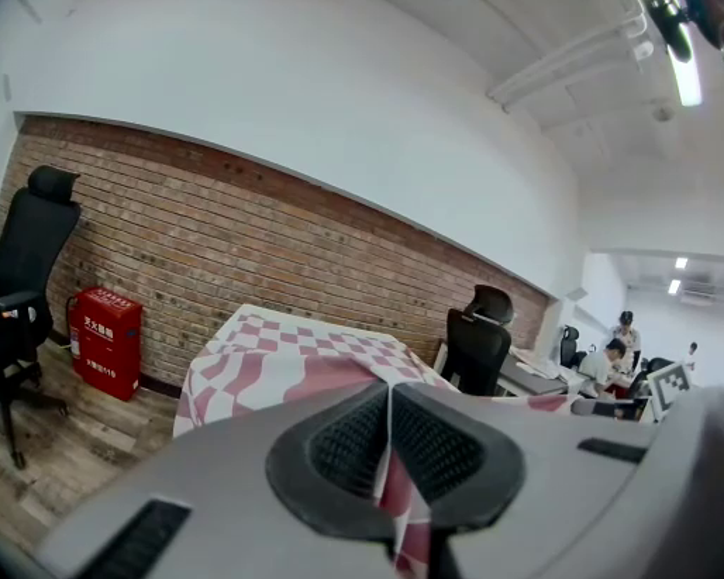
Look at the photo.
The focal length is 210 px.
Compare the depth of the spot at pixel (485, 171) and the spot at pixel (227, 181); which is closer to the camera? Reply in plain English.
The spot at pixel (227, 181) is nearer the lens.
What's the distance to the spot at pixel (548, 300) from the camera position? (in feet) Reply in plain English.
6.7 ft from the camera.
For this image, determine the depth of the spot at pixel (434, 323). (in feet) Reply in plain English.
Maybe 5.0 ft.
